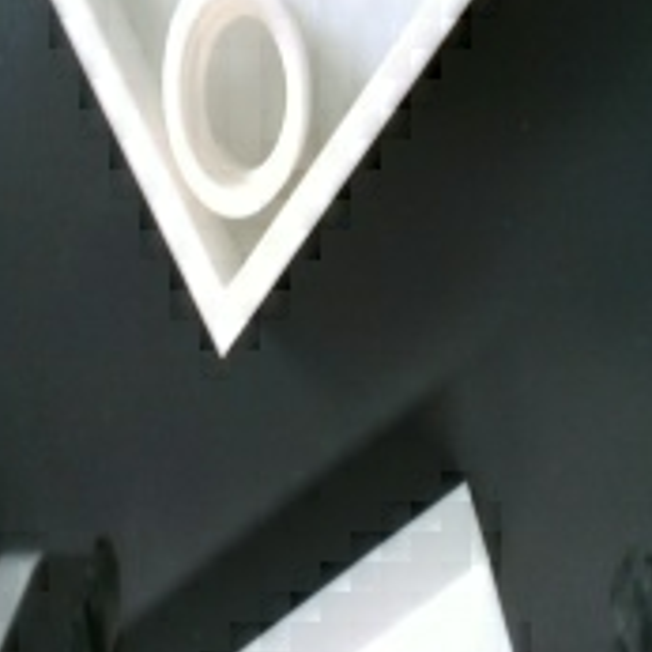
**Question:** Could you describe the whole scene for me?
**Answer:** A white, open, tray-like piece with a pointed corner comes in from the top, with a pale ring sitting inside it near the point. Another white angular object rises from the bottom edge, casting a dark shadow across a dark grey surface. Blurry dark shapes appear near the lower left and lower right edges.

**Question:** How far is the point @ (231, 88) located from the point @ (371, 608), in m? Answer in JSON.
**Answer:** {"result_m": 0.089}

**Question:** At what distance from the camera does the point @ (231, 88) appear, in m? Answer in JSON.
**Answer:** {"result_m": 0.163}

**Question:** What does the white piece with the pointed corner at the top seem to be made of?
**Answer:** Probably white plastic

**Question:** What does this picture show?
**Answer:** It shows white angular objects on a dark surface, one of them holding a pale ring in its corner.

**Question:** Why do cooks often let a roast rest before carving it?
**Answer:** Resting helps the meat hold on to its juices when it is cut.

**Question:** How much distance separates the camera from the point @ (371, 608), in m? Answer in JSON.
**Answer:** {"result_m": 0.163}

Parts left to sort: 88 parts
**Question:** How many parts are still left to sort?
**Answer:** There are 88 parts left to sort.

